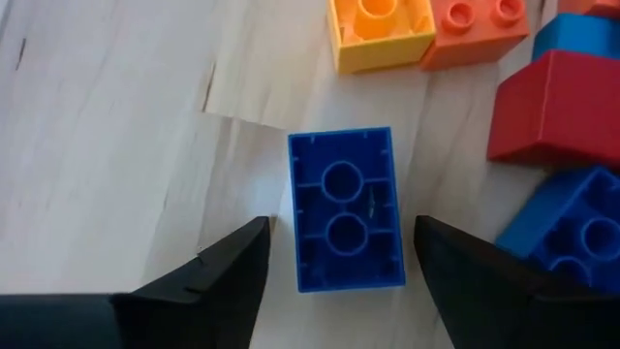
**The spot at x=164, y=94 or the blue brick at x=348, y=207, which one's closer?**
The blue brick at x=348, y=207.

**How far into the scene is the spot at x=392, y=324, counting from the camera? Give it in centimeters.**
11.2 cm.

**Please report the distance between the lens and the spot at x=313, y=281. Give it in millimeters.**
98 mm.

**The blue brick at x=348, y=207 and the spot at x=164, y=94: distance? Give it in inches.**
3.3 in.

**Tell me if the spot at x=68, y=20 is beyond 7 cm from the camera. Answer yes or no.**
Yes.

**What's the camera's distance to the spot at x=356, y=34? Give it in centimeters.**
10.2 cm.

